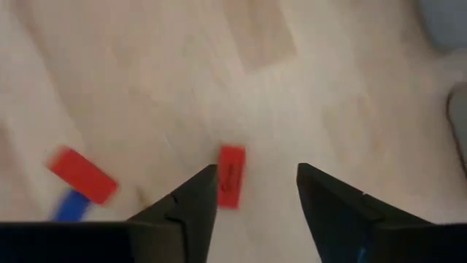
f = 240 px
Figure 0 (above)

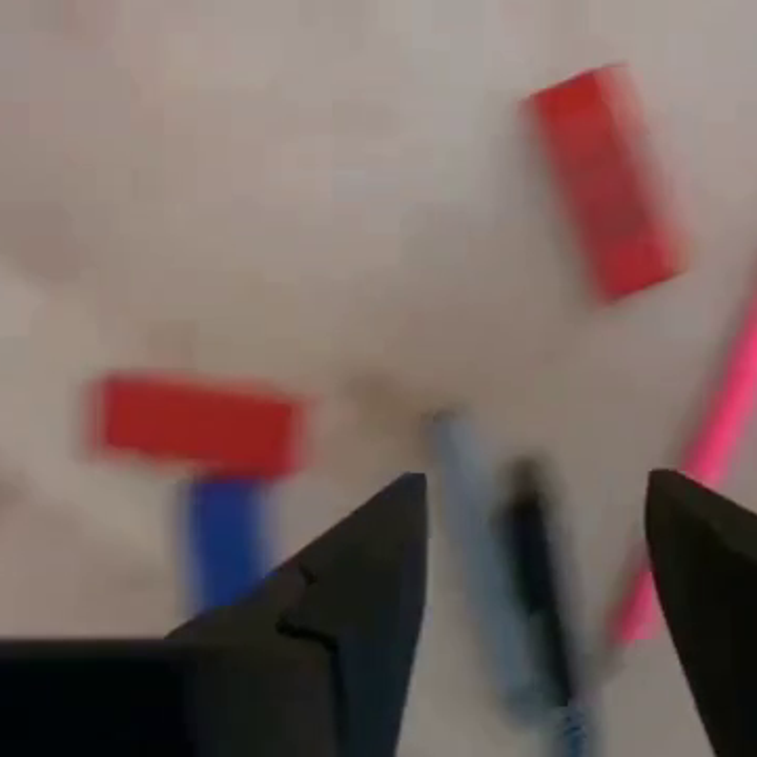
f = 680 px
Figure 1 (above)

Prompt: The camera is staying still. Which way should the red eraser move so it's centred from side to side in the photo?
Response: left

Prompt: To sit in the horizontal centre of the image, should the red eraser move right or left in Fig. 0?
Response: right

